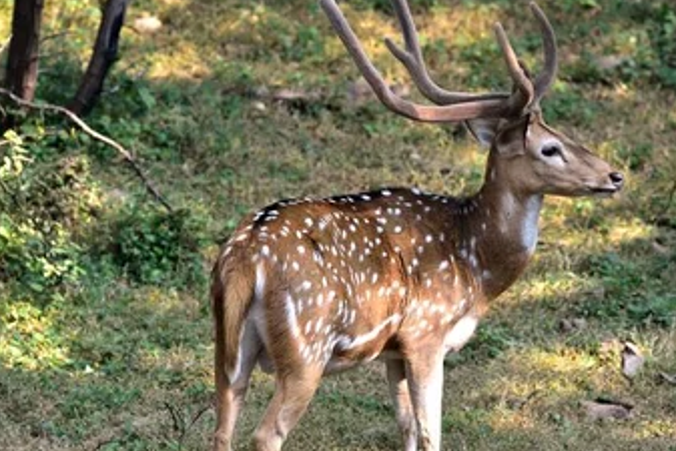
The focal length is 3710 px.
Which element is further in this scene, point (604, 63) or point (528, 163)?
point (604, 63)

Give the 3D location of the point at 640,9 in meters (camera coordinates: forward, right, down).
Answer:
(30.88, 2.53, -1.81)

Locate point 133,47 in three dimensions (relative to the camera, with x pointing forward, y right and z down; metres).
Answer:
(28.75, -1.58, -1.38)

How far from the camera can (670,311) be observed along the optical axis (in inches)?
851

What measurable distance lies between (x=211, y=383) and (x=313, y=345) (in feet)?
14.8

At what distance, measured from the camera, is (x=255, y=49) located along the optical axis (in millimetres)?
29097

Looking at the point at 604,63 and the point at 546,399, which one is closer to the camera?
the point at 546,399

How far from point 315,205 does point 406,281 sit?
0.53 m

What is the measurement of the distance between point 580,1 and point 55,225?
1093 cm

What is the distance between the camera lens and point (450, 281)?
16491 mm

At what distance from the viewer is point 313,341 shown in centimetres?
1497

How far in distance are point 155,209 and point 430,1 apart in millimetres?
7864

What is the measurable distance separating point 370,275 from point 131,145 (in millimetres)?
9965

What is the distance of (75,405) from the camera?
61.2 ft

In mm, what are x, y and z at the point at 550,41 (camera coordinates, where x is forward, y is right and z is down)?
(16938, 972, -844)

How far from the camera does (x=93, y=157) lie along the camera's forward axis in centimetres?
2480

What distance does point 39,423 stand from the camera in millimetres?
18259

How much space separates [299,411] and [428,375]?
51.1 inches

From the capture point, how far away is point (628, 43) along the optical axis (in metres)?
29.9

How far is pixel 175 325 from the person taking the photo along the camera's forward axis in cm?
2095

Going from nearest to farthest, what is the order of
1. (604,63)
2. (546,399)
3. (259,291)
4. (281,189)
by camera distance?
(259,291)
(546,399)
(281,189)
(604,63)

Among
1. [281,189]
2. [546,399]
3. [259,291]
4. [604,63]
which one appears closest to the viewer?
[259,291]

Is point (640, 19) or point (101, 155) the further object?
point (640, 19)
